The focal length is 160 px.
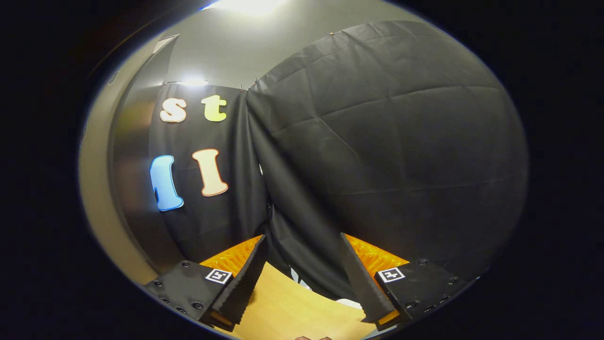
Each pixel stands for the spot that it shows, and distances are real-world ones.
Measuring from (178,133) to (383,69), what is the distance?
3.480 ft

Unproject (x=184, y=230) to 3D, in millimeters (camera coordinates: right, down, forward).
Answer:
(-588, 321, 528)

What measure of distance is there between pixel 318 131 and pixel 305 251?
0.760 meters

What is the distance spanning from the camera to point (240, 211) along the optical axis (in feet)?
2.792

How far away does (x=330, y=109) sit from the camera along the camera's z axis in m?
0.576

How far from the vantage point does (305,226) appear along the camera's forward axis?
0.757 metres

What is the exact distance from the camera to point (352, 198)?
0.569 metres

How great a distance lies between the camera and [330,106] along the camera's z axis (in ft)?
1.879

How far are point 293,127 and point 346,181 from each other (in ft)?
1.284

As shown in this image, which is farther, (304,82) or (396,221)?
(304,82)

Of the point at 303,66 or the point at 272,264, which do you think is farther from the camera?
the point at 272,264

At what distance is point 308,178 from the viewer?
708mm

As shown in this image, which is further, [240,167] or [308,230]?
[240,167]

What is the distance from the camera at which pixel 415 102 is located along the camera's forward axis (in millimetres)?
347

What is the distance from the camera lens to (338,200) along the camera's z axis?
0.613 meters

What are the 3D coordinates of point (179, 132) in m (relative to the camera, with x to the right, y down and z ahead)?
(-0.701, -0.261, 0.611)

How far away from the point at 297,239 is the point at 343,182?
0.519 metres
